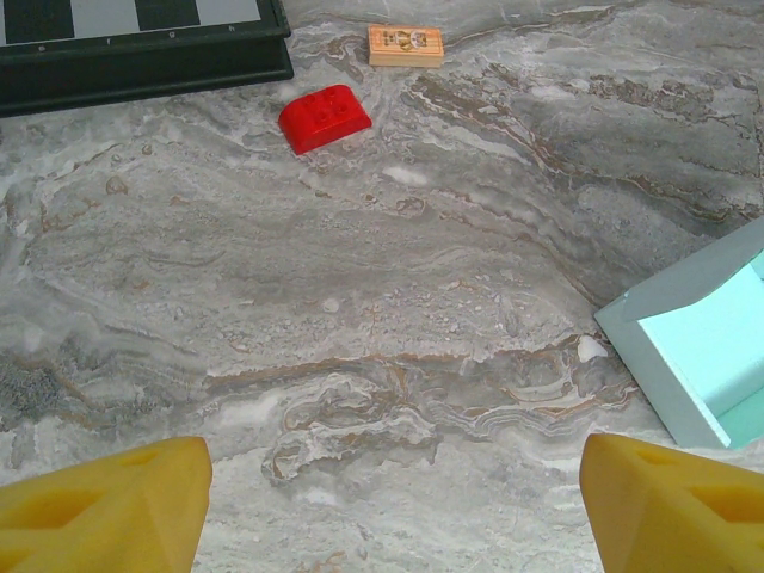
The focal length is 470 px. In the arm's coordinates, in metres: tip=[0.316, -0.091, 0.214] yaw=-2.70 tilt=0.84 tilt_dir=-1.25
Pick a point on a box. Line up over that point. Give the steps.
Box: at (685, 328)
Spot straight below the gripper: (350, 473)
Gap right in the image ≈ 0.237 m
Gap up in the image ≈ 0.095 m
Image right, in the arm's axes = (cos(yaw), sin(yaw)) = (cos(-2.70), sin(-2.70)) = (-0.904, -0.427)
Image up, in the arm's axes = (-sin(yaw), cos(yaw)) = (0.427, -0.904)
Move = gap right × image right + gap up × image up = 0.237 × (-0.904, -0.427) + 0.095 × (0.427, -0.904) = (-0.174, -0.187) m
Target = tip + move = (0.316, -0.091) + (-0.174, -0.187) = (0.142, -0.278) m
Length of the move = √((-0.174)² + (-0.187)²) = 0.255 m
Lined up already (within 0.02 m)? 0.255 ≥ 0.02, so no
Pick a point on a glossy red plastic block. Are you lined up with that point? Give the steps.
Glossy red plastic block: at (325, 116)
Spot straight below the gripper: (350, 473)
Gap right in the image ≈ -0.026 m
Gap up in the image ≈ 0.237 m
Image right, in the arm's axes = (cos(yaw), sin(yaw)) = (cos(-2.70), sin(-2.70)) = (-0.904, -0.427)
Image up, in the arm's axes = (-sin(yaw), cos(yaw)) = (0.427, -0.904)
Move = gap right × image right + gap up × image up = -0.026 × (-0.904, -0.427) + 0.237 × (0.427, -0.904) = (0.125, -0.203) m
Target = tip + move = (0.316, -0.091) + (0.125, -0.203) = (0.441, -0.294) m
Length of the move = √(0.125² + (-0.203)²) = 0.238 m
Lined up (within 0.02 m)? 0.238 ≥ 0.02, so no
